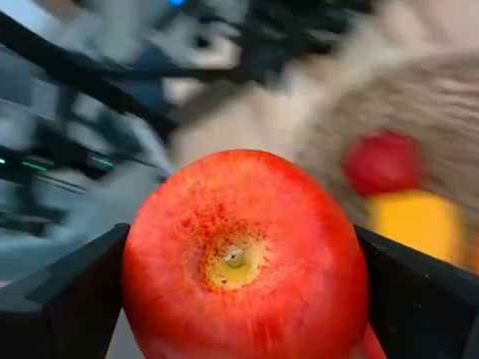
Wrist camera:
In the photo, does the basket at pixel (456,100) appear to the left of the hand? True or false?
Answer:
False
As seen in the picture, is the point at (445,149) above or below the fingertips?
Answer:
Above
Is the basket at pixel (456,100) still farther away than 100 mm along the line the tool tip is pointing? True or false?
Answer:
True
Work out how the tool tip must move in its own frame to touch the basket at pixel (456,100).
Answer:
Right: 229 mm, up: 20 mm, forward: 224 mm
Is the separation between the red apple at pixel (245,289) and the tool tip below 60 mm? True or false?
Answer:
True
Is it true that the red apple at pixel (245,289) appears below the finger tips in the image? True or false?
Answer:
True
